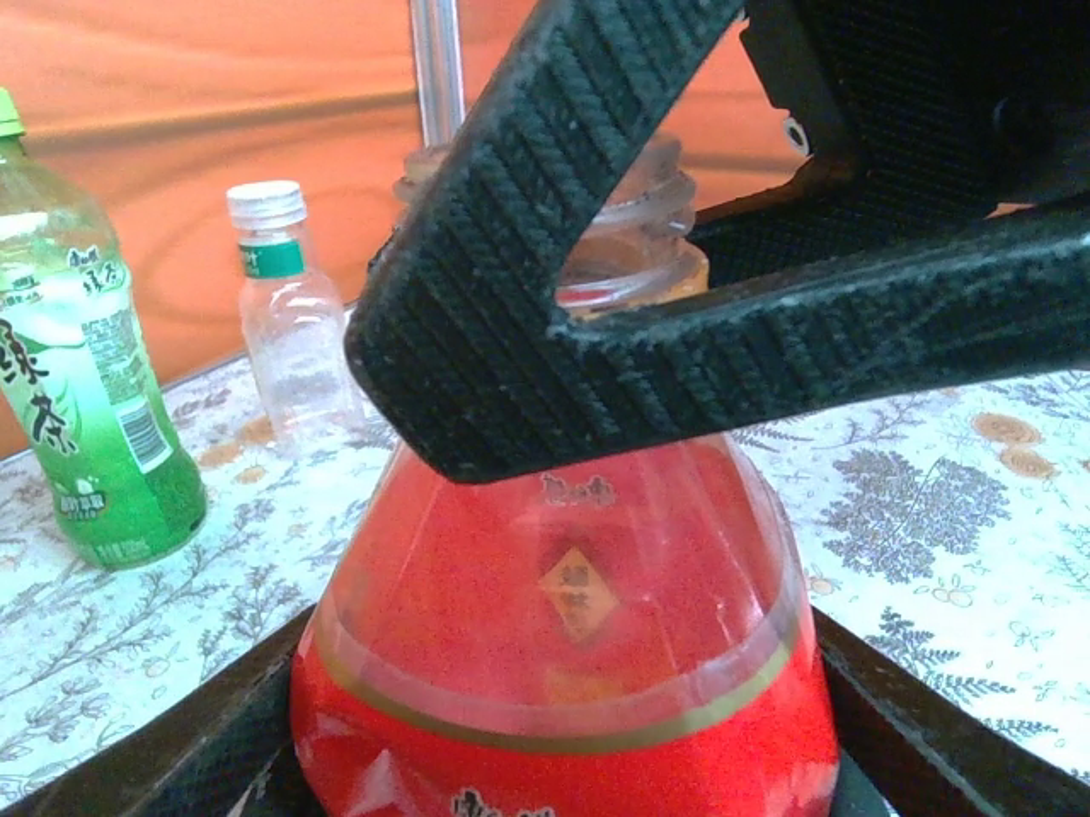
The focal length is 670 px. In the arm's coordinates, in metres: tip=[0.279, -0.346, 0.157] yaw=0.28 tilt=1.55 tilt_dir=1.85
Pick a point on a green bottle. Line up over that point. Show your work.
Green bottle: pixel (77, 378)
Where the gripper would land: (557, 635)
Error right in the picture: about -0.213 m
Error up in the picture: about 0.190 m
Picture right, in the arm's axes = (cos(yaw), sin(yaw)) = (cos(0.28), sin(0.28)) = (0.961, 0.276)
Picture up, in the arm's axes = (-sin(yaw), cos(yaw)) = (-0.276, 0.961)
Move = error right * picture right + error up * picture up = -0.213 * (0.961, 0.276) + 0.190 * (-0.276, 0.961) = (-0.257, 0.124) m
New position = tip + move = (0.279, -0.346) + (-0.257, 0.124) = (0.022, -0.222) m
Distance to move = sqrt((-0.257)^2 + 0.124^2) = 0.285 m
Lined up already (within 0.02 m)? 0.285 >= 0.02, so no
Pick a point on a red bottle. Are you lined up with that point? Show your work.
Red bottle: pixel (576, 639)
Where the gripper would land: (557, 635)
Error right in the picture: about 0.003 m
Error up in the picture: about -0.023 m
Picture right, in the arm's axes = (cos(yaw), sin(yaw)) = (cos(0.28), sin(0.28)) = (0.961, 0.276)
Picture up, in the arm's axes = (-sin(yaw), cos(yaw)) = (-0.276, 0.961)
Move = error right * picture right + error up * picture up = 0.003 * (0.961, 0.276) + (-0.023) * (-0.276, 0.961) = (0.009, -0.021) m
New position = tip + move = (0.279, -0.346) + (0.009, -0.021) = (0.288, -0.367) m
Distance to move = sqrt(0.009^2 + (-0.021)^2) = 0.023 m
Lined up (within 0.02 m)? 0.023 >= 0.02, so no
